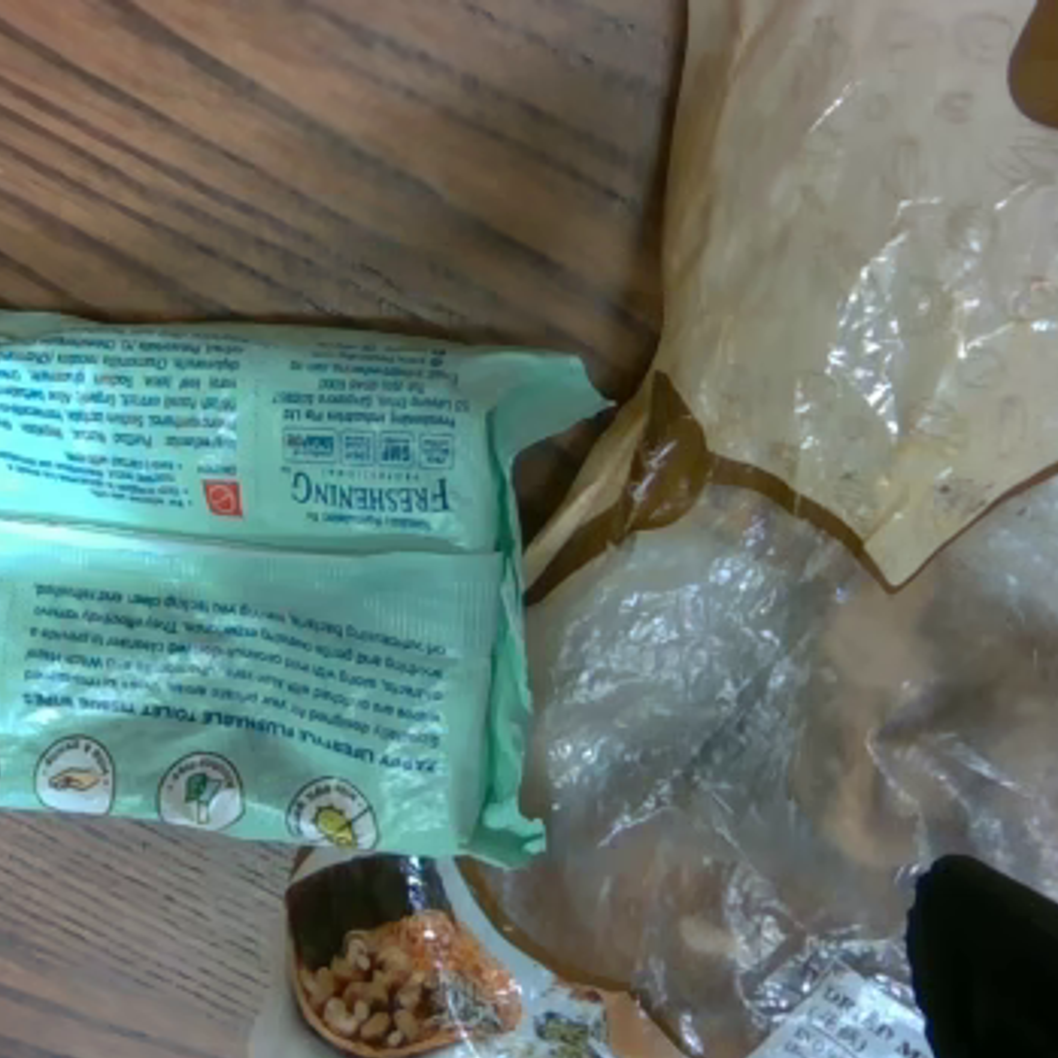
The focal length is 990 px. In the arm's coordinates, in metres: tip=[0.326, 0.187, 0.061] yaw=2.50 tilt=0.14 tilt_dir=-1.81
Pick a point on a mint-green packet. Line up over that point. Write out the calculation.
Mint-green packet: at (150, 535)
Where the gripper would land: (456, 728)
Error right in the image ≈ -0.042 m
Error up in the image ≈ 0.023 m
Image right, in the arm's axes = (cos(yaw), sin(yaw)) = (cos(2.50), sin(2.50)) = (-0.801, 0.598)
Image up, in the arm's axes = (-sin(yaw), cos(yaw)) = (-0.598, -0.801)
Move = error right * image right + error up * image up = -0.042 * (-0.801, 0.598) + 0.023 * (-0.598, -0.801) = (0.020, -0.044) m
New position = tip + move = (0.326, 0.187) + (0.020, -0.044) = (0.346, 0.143) m
Distance to move = sqrt(0.020^2 + (-0.044)^2) = 0.048 m
Lined up before the move (within 0.02 m)? 0.048 >= 0.02, so no
